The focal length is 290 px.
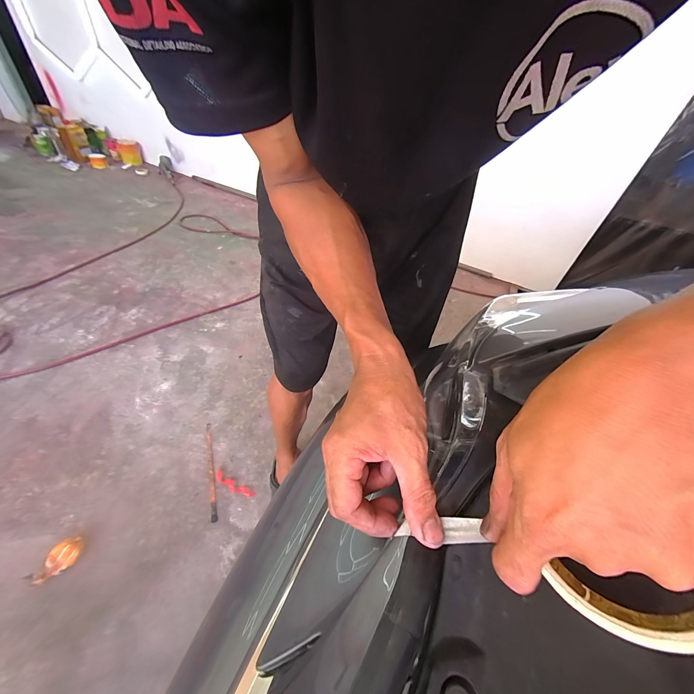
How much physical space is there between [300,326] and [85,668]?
2.838 feet

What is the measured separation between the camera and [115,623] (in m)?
0.679

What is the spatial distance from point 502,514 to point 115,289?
6.305 ft

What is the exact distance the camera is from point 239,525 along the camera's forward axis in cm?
81.8

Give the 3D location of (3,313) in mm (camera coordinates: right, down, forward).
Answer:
(-1679, -164, 1431)

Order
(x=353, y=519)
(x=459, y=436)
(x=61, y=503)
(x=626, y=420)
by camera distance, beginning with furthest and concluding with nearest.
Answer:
(x=61, y=503) → (x=459, y=436) → (x=353, y=519) → (x=626, y=420)

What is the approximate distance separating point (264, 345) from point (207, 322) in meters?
0.331

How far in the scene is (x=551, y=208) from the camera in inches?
68.96

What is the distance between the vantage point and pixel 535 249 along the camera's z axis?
1897mm

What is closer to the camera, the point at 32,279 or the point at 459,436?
the point at 459,436

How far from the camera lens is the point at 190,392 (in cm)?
111.7

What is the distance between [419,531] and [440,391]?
153 mm

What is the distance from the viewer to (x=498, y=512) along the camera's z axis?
0.587ft

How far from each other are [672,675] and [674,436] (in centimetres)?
12.8

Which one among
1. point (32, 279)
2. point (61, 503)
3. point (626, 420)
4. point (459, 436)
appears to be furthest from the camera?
point (32, 279)

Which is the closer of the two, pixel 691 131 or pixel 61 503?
pixel 61 503

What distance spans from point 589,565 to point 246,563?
0.363 meters

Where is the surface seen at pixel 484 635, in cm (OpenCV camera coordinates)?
(8.3, 17.4, 17.7)

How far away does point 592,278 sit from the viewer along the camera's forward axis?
1.814 metres

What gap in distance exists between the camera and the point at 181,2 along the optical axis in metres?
0.163

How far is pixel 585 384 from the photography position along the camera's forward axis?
0.437 ft

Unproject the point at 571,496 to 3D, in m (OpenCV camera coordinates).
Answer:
(0.099, 0.066, 0.129)

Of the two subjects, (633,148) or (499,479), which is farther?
(633,148)
